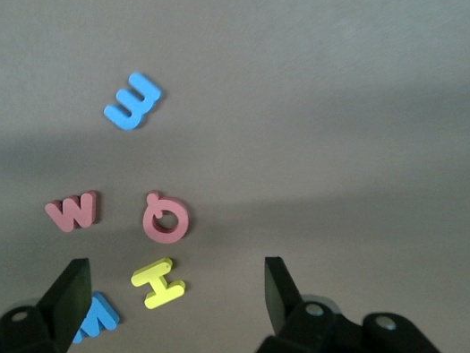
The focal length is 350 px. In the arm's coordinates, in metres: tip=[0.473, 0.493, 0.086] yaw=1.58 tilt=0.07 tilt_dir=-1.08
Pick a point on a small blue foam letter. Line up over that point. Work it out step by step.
Small blue foam letter: at (138, 107)
Spot straight below the gripper: (192, 205)
Gap right in the picture: about -0.034 m
Gap up in the picture: about 0.071 m
Picture right, in the arm's axes = (cos(yaw), sin(yaw)) = (cos(1.58), sin(1.58)) = (-0.009, 1.000)
Picture up, in the arm's axes = (-sin(yaw), cos(yaw)) = (-1.000, -0.009)
Move = gap right * picture right + gap up * picture up = -0.034 * (-0.009, 1.000) + 0.071 * (-1.000, -0.009) = (-0.071, -0.035) m
New position = tip + move = (0.473, 0.493) + (-0.071, -0.035) = (0.402, 0.458) m
Distance to move = sqrt((-0.071)^2 + (-0.035)^2) = 0.079 m
Lined up before moving (within 0.02 m)? 0.079 >= 0.02, so no
